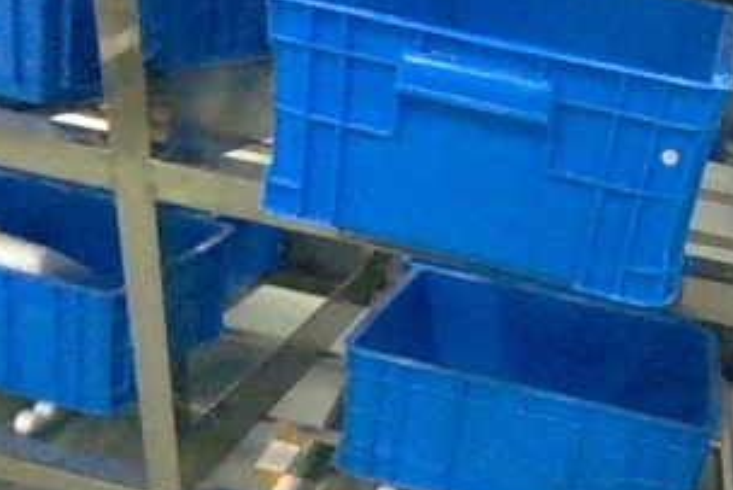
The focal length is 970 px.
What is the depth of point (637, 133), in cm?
63.8
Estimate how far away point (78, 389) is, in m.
1.170
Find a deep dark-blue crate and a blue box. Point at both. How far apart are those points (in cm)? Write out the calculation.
Deep dark-blue crate: at (37, 336), depth ≈ 114.7 cm
Blue box: at (550, 409), depth ≈ 105.0 cm
Offset across the image ≈ 61.1 cm
Depth offset = 114.7 − 105.0 = 9.7 cm
Distance = √(offset across the image² + depth offset²) = √(61.1² + 9.7²) = 61.9 cm
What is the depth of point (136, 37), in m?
0.788
